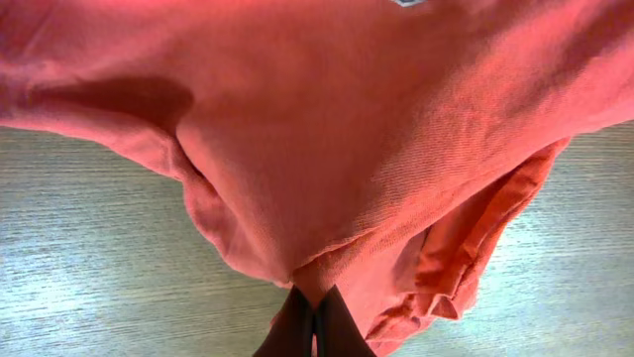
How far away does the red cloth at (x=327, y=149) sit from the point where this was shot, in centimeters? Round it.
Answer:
The camera is 14cm from the red cloth at (x=327, y=149).
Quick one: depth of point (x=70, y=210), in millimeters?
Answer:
Roughly 156mm from the viewpoint.
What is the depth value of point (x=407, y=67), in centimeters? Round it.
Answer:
Around 15cm.
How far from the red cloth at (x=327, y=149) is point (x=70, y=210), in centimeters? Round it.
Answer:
Approximately 13cm.
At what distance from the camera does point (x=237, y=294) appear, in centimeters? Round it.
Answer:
The camera is 19cm from point (x=237, y=294).
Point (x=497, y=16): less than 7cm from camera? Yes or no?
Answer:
No
